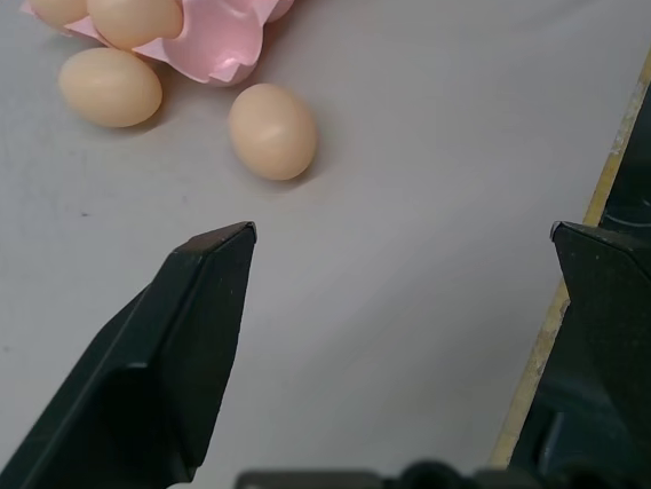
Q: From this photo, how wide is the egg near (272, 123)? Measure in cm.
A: 4.4 cm
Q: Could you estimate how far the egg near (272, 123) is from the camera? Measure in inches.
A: 7.7 in.
